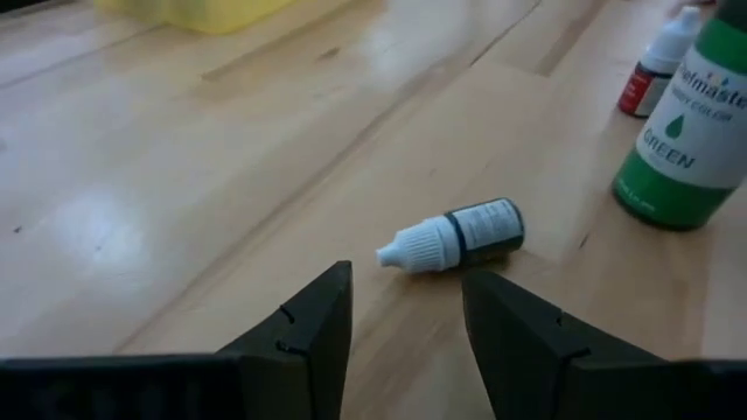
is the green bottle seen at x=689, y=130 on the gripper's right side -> yes
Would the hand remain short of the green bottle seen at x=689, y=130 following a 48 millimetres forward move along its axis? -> no
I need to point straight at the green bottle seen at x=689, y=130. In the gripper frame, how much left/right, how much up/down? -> right by 86 millimetres, then up by 40 millimetres
